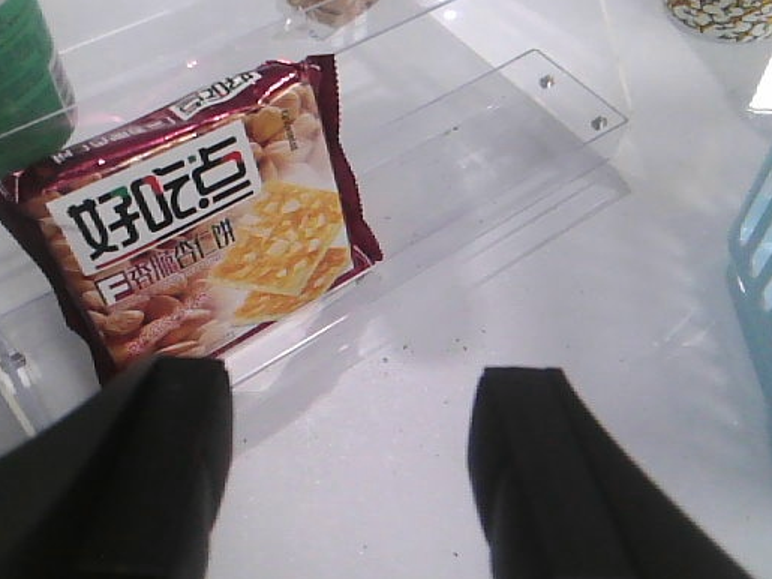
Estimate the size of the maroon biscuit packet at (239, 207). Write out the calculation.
Actual span ≈ 13.6 cm
Endpoints: (54, 290), (346, 161)
Span in pixels = √((346 − 54)² + (290 − 161)²) = 319 px
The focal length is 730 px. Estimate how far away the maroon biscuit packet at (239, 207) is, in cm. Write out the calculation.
Depth = focal length × actual span / span in pixels = 730 × 13.6 / 319 = 31.1 cm
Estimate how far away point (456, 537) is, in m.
0.32
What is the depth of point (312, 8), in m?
0.33
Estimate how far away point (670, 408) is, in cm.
35.5
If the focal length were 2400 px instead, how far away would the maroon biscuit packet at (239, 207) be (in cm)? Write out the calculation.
Depth = focal length × actual span / span in pixels = 2400 × 13.6 / 319 = 102.3 cm
